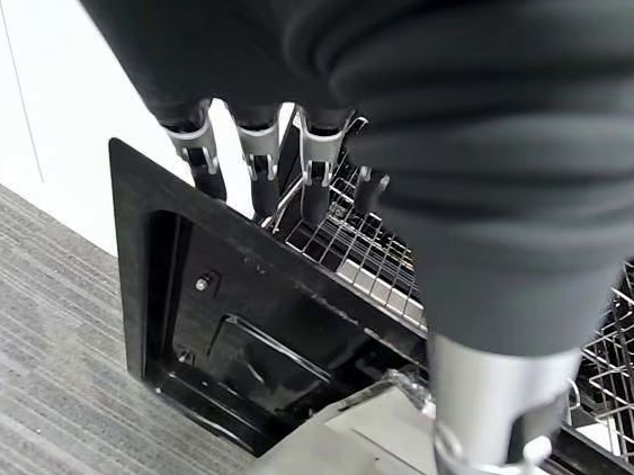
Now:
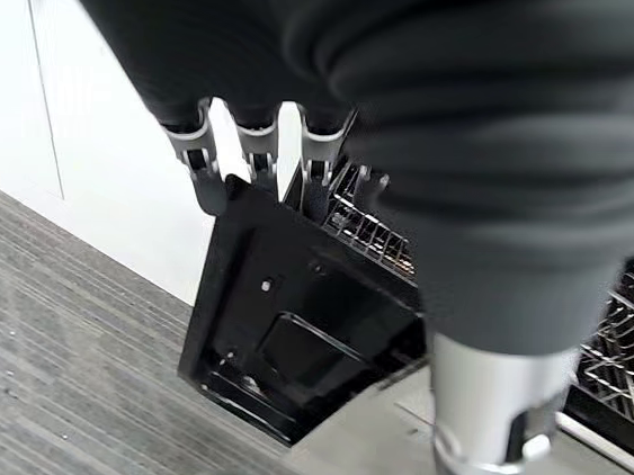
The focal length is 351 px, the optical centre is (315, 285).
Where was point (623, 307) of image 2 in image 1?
[633, 311]
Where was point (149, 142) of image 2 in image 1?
[121, 119]
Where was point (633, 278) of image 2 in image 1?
out of view
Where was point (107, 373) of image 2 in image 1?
[85, 365]
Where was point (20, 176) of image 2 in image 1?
out of view
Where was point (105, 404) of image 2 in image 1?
[82, 398]
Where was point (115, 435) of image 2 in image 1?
[91, 430]
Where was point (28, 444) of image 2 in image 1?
[0, 437]
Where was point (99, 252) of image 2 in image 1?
[82, 238]
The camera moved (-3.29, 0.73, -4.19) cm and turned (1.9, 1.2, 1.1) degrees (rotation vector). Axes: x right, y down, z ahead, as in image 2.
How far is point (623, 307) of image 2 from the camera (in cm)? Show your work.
Match in image 1: (633, 311)
Lens distortion: small
Corrected for the turn = (633, 311) rotated by (-1.9, -1.2, -1.1) degrees = (621, 316)
Disparity in y = 316 − 307 = 9 px, too small to triangulate
Depth ≈ 45.4 cm
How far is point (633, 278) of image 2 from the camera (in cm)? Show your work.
Match in image 1: out of view, so can't triangulate
Depth ≈ 45.0 cm
